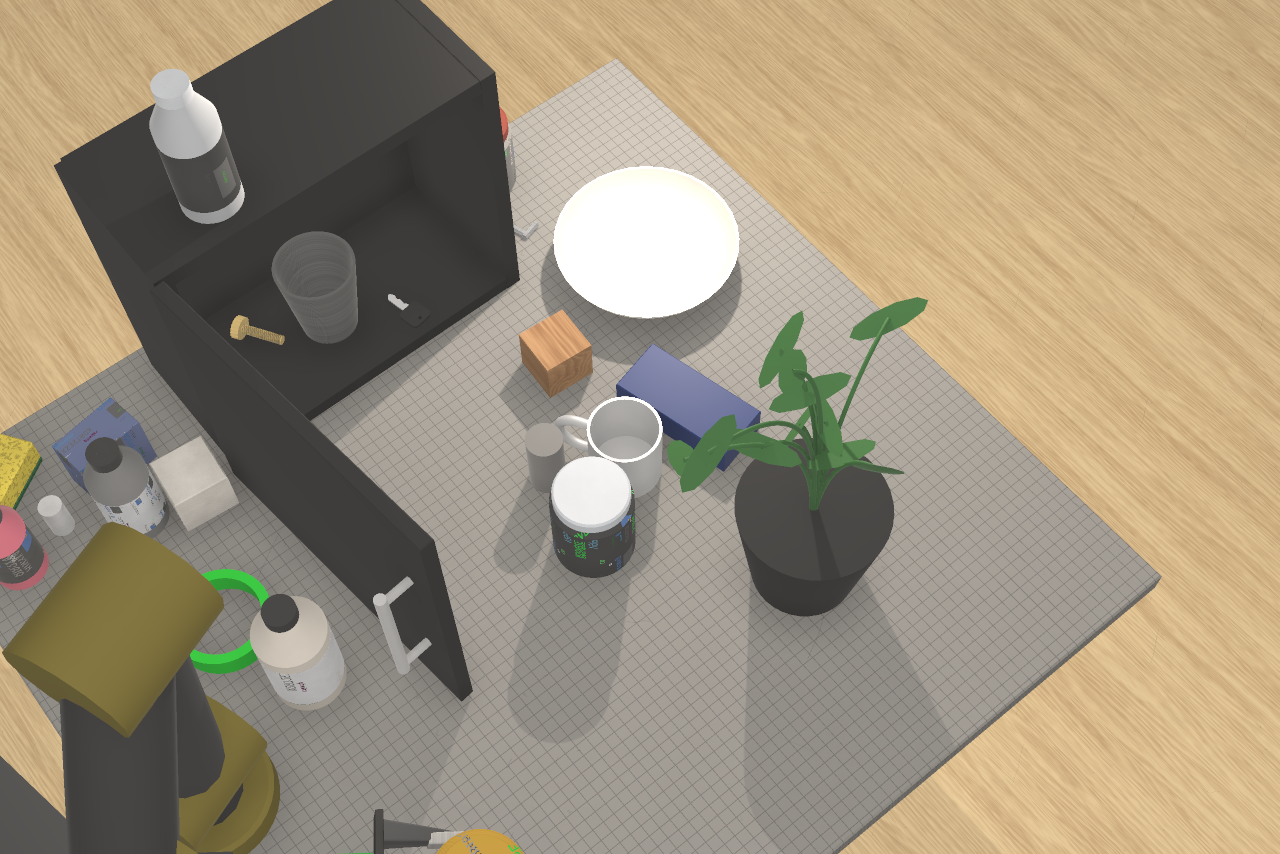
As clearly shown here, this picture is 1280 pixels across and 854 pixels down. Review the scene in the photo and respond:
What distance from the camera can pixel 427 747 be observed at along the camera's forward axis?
4.901 ft

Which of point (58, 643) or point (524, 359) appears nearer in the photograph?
point (58, 643)

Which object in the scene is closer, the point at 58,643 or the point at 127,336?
the point at 58,643

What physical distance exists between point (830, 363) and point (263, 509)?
22.85 inches

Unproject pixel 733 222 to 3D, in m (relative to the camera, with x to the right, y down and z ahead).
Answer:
(0.097, -0.211, 1.725)

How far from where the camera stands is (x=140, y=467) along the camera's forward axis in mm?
1528

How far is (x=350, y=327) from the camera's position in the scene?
5.513ft

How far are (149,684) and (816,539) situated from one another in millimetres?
620

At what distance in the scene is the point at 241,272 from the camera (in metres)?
1.689

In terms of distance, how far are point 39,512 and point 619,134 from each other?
72.7cm

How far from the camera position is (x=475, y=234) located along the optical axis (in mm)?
1719

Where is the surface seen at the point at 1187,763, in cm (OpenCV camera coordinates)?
(78.1, 48.0, 238.3)

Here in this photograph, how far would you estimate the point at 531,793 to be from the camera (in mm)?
1472

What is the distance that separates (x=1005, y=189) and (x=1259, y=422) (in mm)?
585

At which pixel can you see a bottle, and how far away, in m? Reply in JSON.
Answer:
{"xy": [298, 652], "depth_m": 1.417}

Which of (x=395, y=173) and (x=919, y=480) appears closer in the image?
(x=919, y=480)

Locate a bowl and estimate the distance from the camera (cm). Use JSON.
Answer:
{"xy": [646, 242], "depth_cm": 176.2}

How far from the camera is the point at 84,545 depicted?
1.595 m

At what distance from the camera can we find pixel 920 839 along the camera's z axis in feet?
7.646
